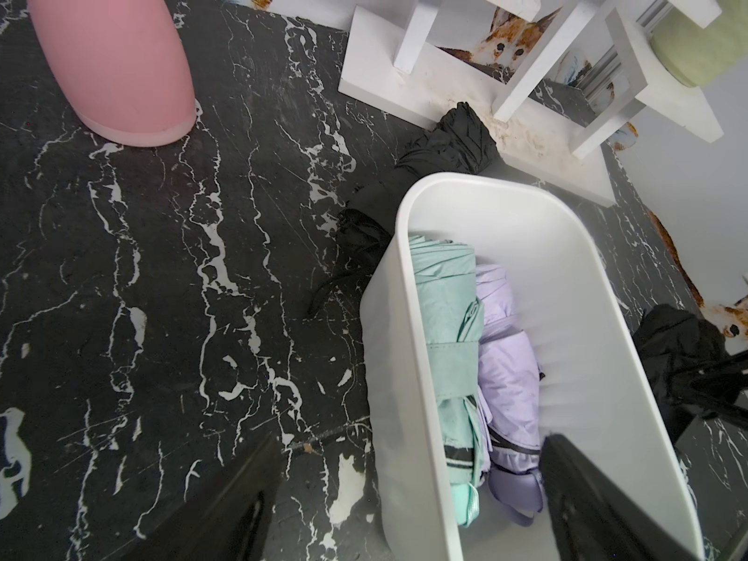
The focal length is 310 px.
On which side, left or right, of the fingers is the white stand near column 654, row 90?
Right.
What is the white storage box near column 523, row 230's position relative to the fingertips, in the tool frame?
Right by 0.09 meters, then up by 0.00 meters, then forward by 0.18 meters.
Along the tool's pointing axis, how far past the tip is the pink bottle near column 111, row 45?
Roughly 0.17 meters.
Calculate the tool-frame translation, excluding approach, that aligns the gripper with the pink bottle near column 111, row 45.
Left by 0.19 meters, then up by 0.12 meters.
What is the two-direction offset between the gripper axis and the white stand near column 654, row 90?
Right by 0.27 meters, then up by 0.10 meters.
